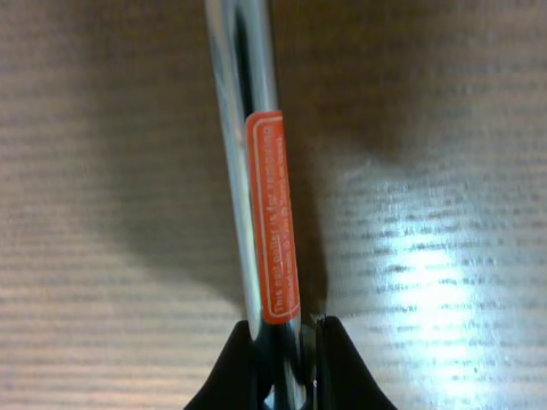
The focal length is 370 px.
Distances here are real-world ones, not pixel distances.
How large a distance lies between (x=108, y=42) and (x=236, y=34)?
0.095 feet

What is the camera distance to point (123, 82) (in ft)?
0.267

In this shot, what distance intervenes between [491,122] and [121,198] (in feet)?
0.287

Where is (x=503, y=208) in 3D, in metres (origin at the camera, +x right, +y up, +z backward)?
(0.054, -0.001, -0.083)

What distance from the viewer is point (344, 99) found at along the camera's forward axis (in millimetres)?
77

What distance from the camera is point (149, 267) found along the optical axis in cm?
10.2

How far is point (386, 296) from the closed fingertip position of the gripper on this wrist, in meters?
0.026

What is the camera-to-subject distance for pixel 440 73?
0.073 metres

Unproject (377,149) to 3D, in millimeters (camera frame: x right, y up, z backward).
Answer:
(23, 12, -81)

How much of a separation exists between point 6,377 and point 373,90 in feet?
0.482

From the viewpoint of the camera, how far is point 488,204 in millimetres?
83

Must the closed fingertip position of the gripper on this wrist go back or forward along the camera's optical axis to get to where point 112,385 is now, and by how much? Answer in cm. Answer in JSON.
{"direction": "forward", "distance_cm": 3.1}

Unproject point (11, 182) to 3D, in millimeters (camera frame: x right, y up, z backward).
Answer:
(-64, 5, -96)

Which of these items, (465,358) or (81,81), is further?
(465,358)

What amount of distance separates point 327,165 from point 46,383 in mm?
120

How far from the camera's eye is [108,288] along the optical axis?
10.8 cm

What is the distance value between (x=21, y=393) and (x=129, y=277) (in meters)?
0.070

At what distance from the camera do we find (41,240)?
10.3 cm

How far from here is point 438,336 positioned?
4.01 inches

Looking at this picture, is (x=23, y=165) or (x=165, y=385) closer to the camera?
(x=23, y=165)

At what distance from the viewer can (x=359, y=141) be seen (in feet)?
0.265

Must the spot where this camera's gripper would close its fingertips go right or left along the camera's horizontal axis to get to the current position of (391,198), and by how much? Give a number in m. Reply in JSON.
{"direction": "right", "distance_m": 0.021}

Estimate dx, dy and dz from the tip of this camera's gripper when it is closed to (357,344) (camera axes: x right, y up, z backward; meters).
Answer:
(0.018, -0.007, -0.011)

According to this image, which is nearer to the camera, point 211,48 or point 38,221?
point 211,48

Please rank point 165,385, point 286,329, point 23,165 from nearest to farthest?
1. point 286,329
2. point 23,165
3. point 165,385

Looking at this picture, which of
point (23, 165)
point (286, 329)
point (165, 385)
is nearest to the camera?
point (286, 329)

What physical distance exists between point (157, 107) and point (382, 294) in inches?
2.85
